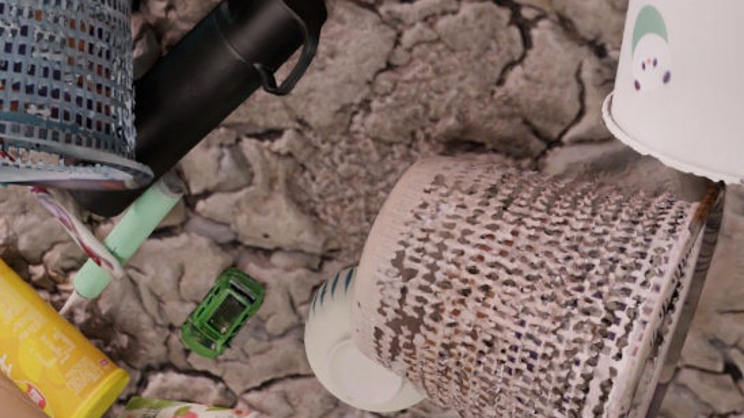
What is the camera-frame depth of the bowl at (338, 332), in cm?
95.8
